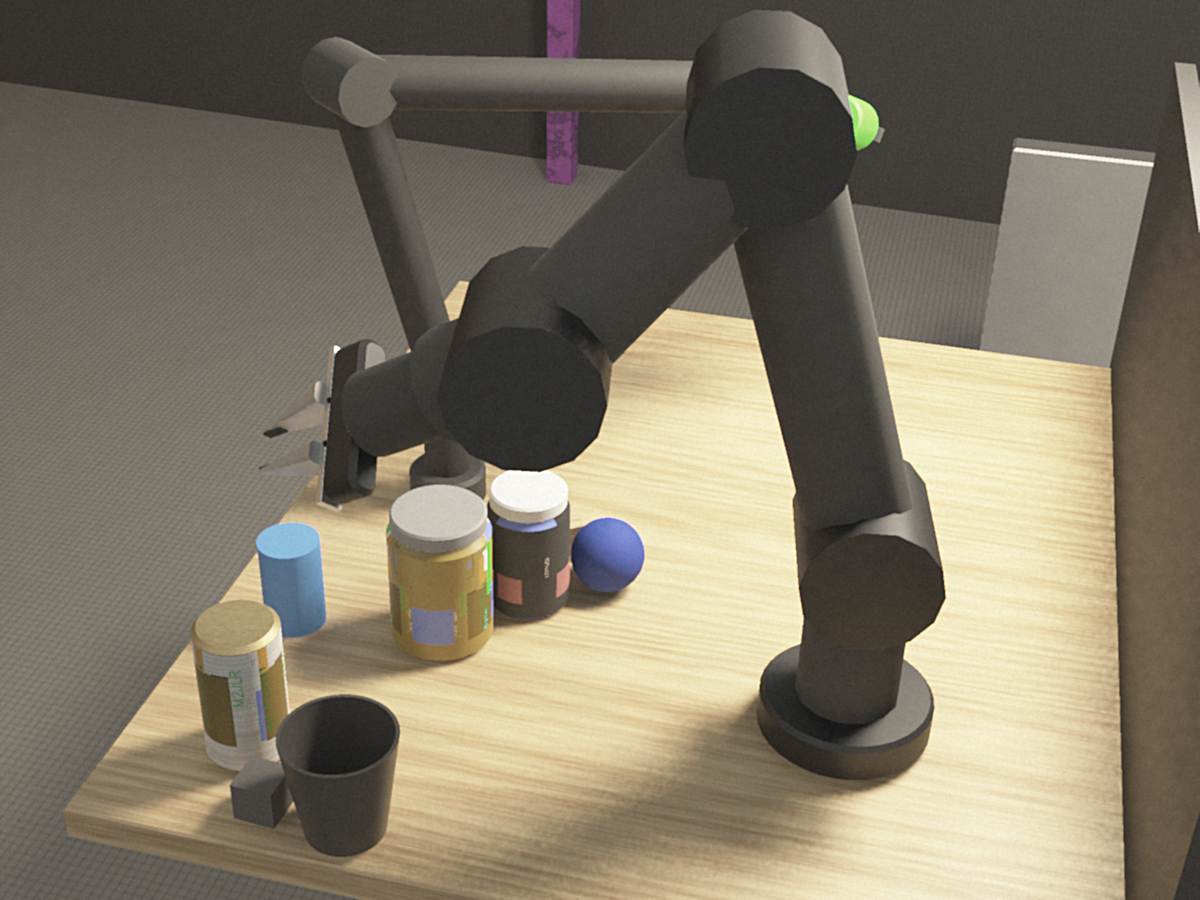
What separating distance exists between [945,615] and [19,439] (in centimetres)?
222.6

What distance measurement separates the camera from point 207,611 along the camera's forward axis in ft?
4.01

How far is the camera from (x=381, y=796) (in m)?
1.16

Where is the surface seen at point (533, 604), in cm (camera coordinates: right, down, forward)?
(-5.8, 13.4, 140.5)

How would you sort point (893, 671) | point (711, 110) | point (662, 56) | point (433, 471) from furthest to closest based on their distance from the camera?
point (662, 56) > point (433, 471) > point (893, 671) > point (711, 110)

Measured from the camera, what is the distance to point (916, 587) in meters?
1.17

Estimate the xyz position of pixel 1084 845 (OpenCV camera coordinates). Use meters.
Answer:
(0.360, 0.294, 1.206)

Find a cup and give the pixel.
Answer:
(339, 749)

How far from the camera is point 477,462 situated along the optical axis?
157.0 centimetres

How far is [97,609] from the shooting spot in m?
2.70

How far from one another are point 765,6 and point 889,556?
3087mm

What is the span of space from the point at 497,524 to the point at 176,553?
1.60 meters

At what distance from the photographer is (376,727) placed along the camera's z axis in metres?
1.20

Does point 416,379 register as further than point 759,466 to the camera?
No

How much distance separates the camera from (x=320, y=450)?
3.782 feet

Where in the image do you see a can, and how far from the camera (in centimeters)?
(240, 681), 120.1 centimeters

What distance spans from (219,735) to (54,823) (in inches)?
47.05

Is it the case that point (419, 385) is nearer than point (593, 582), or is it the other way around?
point (419, 385)

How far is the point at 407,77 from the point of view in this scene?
1303 millimetres
